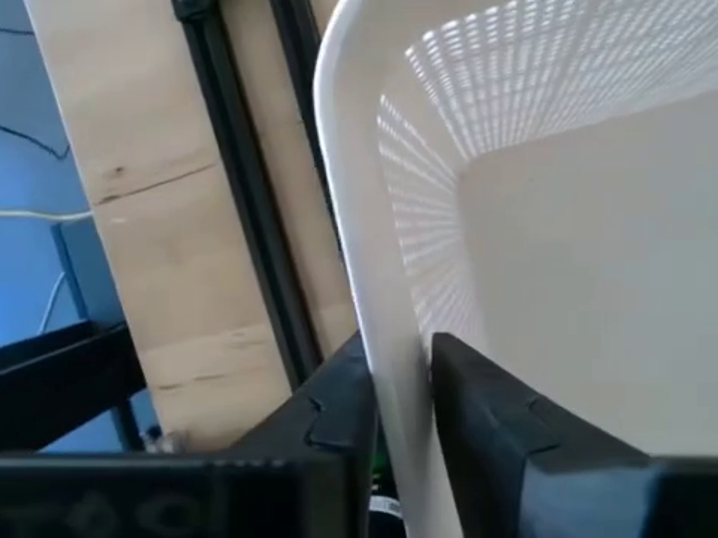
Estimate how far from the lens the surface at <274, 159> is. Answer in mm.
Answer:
303 millimeters.
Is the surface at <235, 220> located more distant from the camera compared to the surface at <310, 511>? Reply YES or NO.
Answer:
YES.
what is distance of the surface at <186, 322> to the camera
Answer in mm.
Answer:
333 millimeters.
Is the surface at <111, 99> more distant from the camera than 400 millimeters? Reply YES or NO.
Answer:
NO.
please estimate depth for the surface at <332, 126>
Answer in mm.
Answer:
83 millimeters.
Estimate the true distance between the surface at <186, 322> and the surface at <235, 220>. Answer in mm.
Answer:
81 millimeters.
